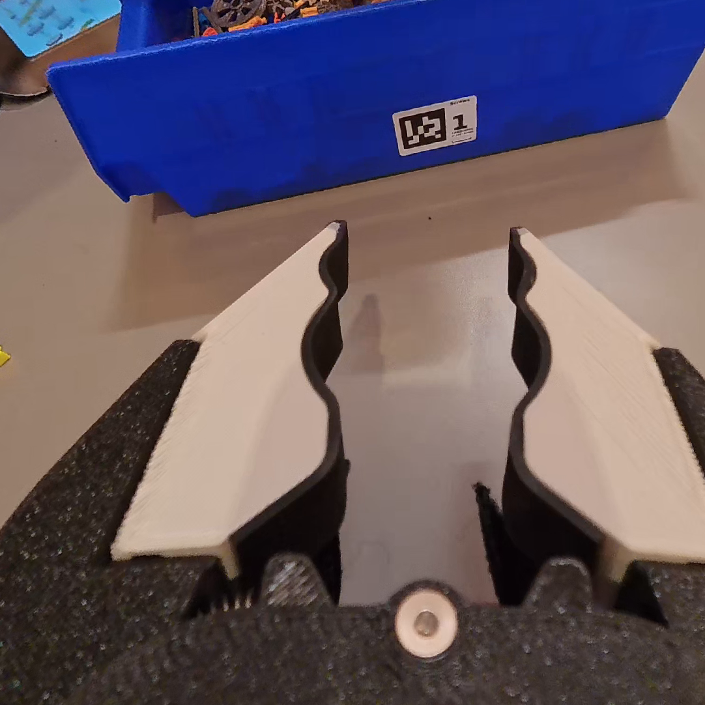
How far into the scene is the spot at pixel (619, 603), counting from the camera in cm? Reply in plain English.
In this image, the depth of the spot at pixel (619, 603) is roughly 6.6 cm.
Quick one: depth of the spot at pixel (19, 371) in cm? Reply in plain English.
The spot at pixel (19, 371) sits 26.8 cm from the camera.
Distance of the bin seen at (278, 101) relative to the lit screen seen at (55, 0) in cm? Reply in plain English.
A string stretched from the lit screen seen at (55, 0) to the bin seen at (278, 101) would measure 25.6 cm.
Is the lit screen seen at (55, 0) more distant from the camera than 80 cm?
No
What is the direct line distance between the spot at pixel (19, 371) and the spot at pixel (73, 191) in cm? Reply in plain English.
Measured point to point, the spot at pixel (19, 371) and the spot at pixel (73, 191) are 10.7 cm apart.
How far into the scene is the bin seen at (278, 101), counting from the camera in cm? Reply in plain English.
The camera is separated from the bin seen at (278, 101) by 21.4 cm.
